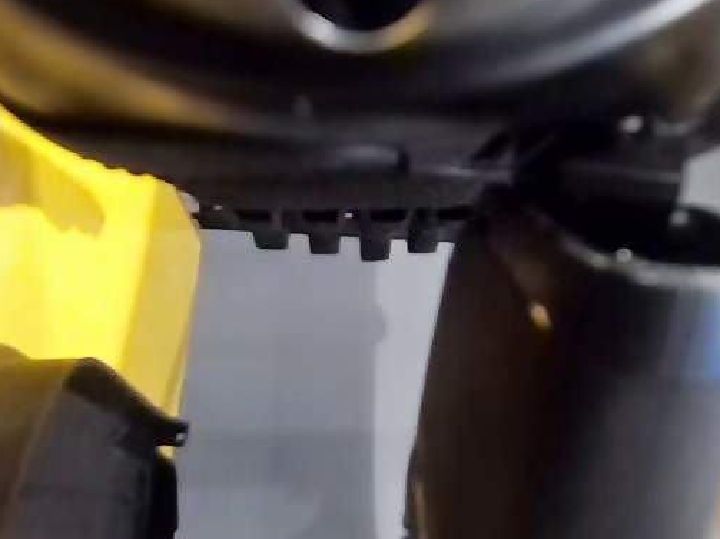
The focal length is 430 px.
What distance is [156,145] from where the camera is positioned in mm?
57

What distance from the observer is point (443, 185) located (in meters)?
0.066

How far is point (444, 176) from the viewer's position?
6.3 cm

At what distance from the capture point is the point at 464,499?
60 mm

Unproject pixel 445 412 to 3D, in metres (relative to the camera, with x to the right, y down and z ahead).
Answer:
(0.013, 0.022, 0.066)

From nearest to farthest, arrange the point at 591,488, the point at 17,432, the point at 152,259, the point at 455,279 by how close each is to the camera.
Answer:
the point at 591,488, the point at 455,279, the point at 17,432, the point at 152,259

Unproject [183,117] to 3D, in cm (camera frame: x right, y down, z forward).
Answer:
(-2.1, -1.8, 5.3)

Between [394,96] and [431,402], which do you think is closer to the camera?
[394,96]

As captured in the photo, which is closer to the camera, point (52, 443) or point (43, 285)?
point (52, 443)

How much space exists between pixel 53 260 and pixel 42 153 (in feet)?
0.177

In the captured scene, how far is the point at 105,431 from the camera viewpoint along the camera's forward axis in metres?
0.185

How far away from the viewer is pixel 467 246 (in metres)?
0.068

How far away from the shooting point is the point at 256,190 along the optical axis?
69 millimetres

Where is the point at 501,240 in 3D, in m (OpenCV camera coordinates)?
(0.019, -0.004, 0.058)

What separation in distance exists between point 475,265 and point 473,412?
21 mm

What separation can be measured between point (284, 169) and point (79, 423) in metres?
0.153

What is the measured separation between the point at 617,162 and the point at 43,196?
0.823 ft

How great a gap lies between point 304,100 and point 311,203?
2.5cm

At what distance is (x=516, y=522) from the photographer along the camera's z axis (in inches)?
2.03

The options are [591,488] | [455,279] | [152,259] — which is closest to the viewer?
[591,488]

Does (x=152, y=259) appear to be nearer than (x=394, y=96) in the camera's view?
No

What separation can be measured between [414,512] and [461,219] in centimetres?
5.3

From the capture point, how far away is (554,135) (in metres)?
0.055
